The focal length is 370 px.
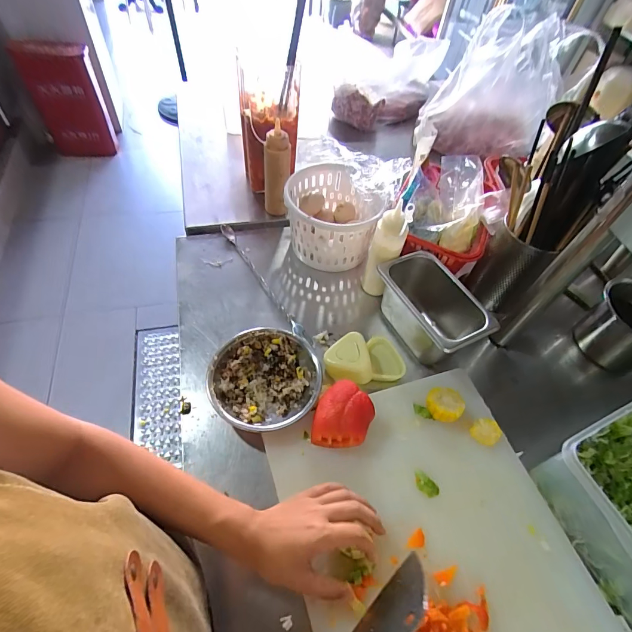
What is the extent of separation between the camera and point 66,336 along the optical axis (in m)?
1.441

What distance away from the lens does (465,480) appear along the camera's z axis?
1.505 feet

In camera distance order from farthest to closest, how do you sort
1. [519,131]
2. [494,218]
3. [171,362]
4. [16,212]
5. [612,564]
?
1. [16,212]
2. [171,362]
3. [519,131]
4. [494,218]
5. [612,564]

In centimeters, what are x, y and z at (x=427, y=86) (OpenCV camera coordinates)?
(30.1, -62.0, 100.9)

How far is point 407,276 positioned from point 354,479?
309 millimetres

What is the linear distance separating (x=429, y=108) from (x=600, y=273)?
0.540 metres

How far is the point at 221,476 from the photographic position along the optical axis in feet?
1.559

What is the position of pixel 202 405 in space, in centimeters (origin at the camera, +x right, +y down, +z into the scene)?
(-15.6, 12.4, 51.3)

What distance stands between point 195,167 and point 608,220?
2.325ft

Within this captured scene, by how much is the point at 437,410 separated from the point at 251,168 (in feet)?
1.762

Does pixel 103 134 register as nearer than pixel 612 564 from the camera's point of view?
No

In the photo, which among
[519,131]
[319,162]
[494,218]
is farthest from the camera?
[519,131]

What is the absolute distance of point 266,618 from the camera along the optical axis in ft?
1.276

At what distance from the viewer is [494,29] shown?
805 mm

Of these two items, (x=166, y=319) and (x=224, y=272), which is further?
(x=166, y=319)

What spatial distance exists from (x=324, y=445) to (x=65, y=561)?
1.094ft

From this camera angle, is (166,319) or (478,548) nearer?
(478,548)

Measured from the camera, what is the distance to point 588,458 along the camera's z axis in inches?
19.81

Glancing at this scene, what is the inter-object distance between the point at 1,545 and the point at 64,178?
1783mm

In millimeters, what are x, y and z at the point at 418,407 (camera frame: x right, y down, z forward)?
(140, 125, 510)

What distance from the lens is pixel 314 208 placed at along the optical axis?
69.3cm

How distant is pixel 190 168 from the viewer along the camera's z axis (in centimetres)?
77.3

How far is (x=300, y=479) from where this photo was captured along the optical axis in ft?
1.528
